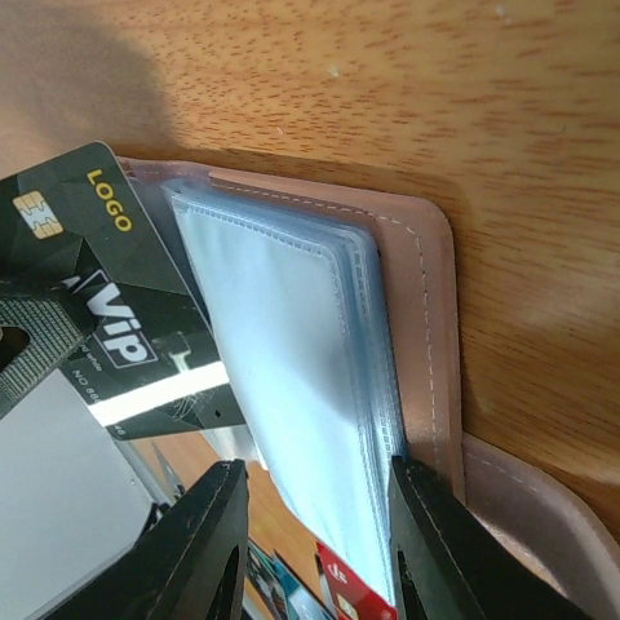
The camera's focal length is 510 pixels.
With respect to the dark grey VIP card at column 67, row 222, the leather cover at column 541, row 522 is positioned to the right in the frame.
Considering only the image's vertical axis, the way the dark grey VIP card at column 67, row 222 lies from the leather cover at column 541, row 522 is up.
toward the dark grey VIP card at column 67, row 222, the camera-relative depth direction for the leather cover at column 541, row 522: farther
